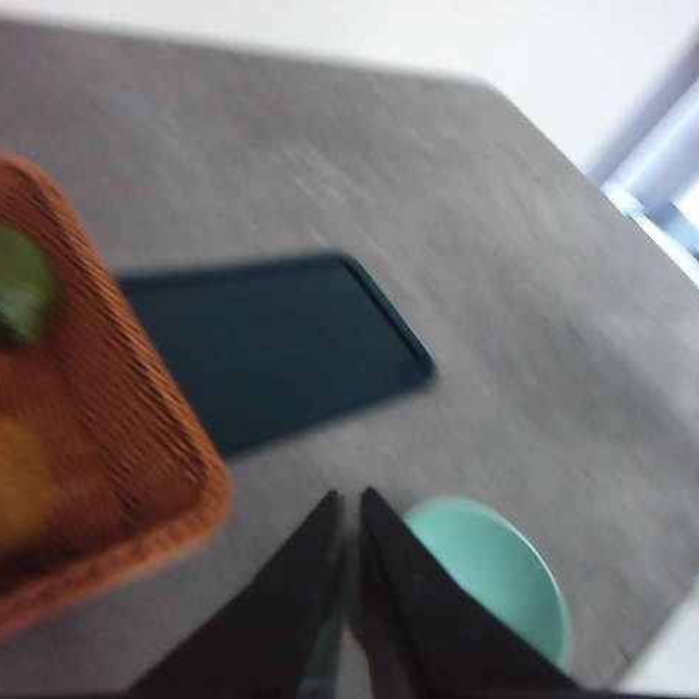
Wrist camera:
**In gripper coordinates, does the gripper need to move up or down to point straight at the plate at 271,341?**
It's down.

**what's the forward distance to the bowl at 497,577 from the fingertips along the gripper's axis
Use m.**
About 0.247 m, forward only.

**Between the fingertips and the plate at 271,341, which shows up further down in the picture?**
In the picture, the fingertips appear further down.

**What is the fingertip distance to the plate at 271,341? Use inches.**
The gap is 15.5 in.

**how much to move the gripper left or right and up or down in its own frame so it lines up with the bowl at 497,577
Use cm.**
Move the gripper 9.2 cm right and 21.8 cm down.

